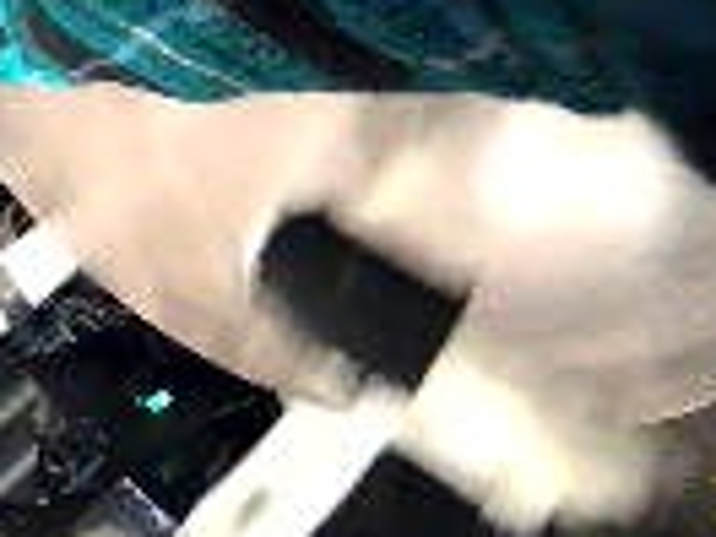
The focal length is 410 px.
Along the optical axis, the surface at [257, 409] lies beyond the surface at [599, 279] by 16.2 inches.
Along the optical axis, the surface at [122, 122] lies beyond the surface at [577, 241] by 2.1 inches.
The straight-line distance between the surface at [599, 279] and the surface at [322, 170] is 4.1 inches.
